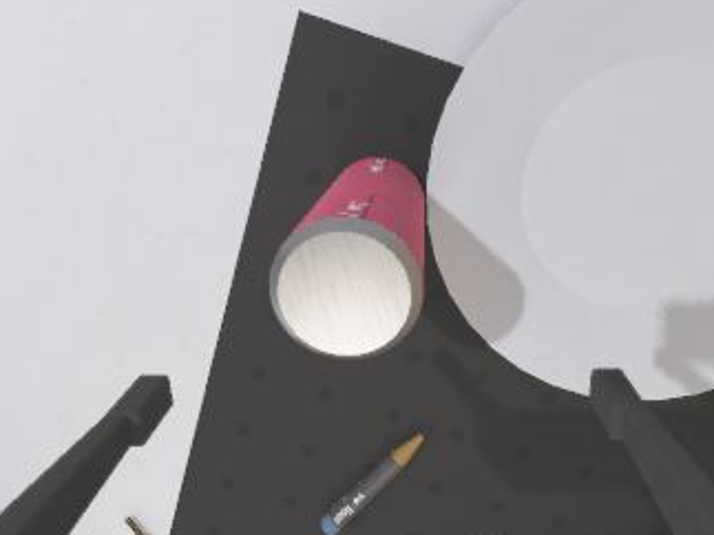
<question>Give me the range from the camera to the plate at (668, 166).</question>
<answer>0.274 m.</answer>
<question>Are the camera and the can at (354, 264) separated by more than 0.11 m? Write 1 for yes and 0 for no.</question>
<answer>1</answer>
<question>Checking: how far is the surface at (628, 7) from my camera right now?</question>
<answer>0.244 m.</answer>
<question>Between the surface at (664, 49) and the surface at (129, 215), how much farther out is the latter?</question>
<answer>0.077 m.</answer>
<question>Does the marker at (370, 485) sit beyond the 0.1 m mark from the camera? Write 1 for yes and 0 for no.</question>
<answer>1</answer>
